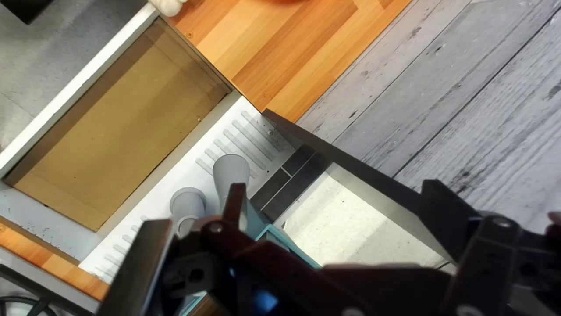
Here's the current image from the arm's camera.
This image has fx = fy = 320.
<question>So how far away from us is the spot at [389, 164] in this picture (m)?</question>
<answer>Its depth is about 0.267 m.</answer>
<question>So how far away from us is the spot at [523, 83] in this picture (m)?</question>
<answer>Its depth is about 0.229 m.</answer>
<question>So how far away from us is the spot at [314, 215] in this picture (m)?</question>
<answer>Its depth is about 0.390 m.</answer>
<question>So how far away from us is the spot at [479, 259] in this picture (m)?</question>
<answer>Its depth is about 0.090 m.</answer>
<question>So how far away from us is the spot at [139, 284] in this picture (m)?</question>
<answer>Its depth is about 0.085 m.</answer>
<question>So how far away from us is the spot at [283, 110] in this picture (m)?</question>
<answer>Its depth is about 0.444 m.</answer>
